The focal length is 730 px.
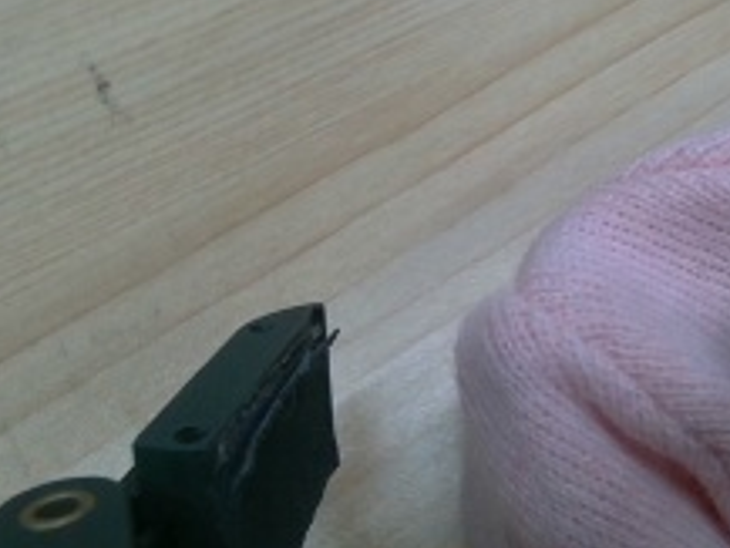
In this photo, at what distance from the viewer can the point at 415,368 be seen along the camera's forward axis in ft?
0.430

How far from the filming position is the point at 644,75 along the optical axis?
0.149 meters

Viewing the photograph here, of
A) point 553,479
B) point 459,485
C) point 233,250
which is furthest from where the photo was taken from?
point 233,250

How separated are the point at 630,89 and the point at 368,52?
0.182ft

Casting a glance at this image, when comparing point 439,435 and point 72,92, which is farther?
point 72,92

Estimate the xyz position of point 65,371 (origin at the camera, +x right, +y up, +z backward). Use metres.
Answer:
(-0.051, -0.017, -0.138)

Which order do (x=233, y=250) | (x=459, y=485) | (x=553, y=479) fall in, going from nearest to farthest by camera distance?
1. (x=553, y=479)
2. (x=459, y=485)
3. (x=233, y=250)

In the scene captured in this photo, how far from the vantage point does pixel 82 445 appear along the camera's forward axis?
13.2 centimetres

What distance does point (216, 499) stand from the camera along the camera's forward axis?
68 mm

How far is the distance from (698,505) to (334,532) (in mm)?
61

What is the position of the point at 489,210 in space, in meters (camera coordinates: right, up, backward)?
(0.024, 0.012, -0.141)

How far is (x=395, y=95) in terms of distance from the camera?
0.499 feet

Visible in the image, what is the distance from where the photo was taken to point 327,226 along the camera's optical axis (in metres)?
0.143

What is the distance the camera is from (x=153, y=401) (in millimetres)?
134

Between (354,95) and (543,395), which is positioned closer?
(543,395)

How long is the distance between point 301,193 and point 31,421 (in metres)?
0.062

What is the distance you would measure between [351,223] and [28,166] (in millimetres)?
63

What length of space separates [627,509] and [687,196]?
4.8 cm

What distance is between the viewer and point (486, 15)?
15.8 cm

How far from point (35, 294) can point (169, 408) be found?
7.9 centimetres

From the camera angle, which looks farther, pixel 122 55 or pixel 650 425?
pixel 122 55

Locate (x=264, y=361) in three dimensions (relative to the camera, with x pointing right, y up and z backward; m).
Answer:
(-0.011, -0.010, -0.084)

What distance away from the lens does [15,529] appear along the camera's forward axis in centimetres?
6.7
